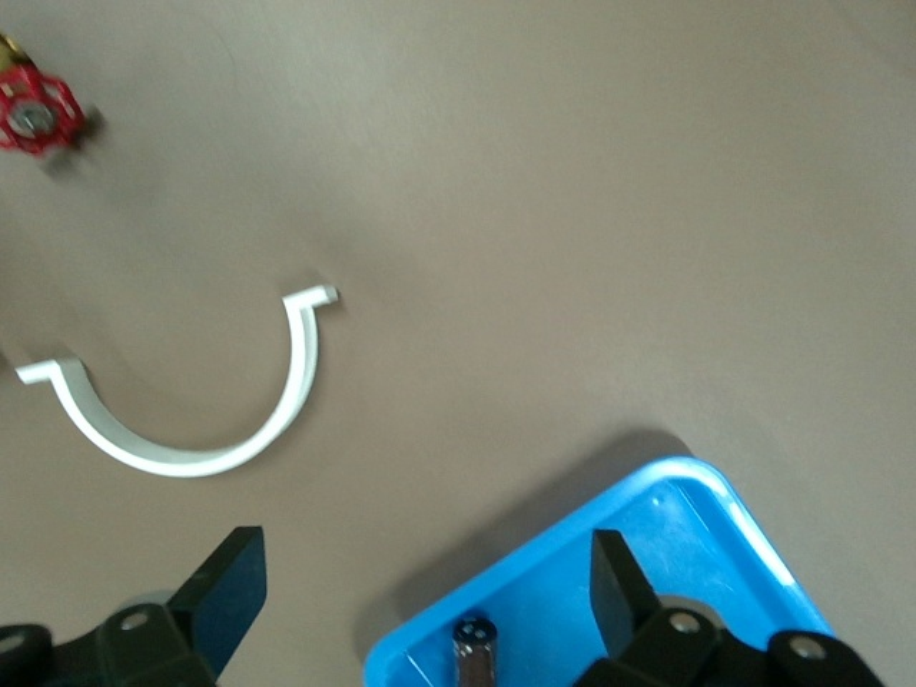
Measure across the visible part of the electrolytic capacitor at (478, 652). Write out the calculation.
Real size ~ 2.5 cm
Opposite edges: (455, 652), (495, 652)
Size in the image = 495 - 455 = 40 px
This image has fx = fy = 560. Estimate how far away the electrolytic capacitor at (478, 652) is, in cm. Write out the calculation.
Distance = focal length * real size / size in the image = 560 * 2.5 / 40 = 35.0 cm
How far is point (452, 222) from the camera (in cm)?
34.0
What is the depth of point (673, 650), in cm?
9.6
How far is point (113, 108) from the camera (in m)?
0.34
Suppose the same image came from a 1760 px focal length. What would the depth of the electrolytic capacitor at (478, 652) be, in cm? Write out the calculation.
Distance = focal length * real size / size in the image = 1760 * 2.5 / 40 = 110.0 cm
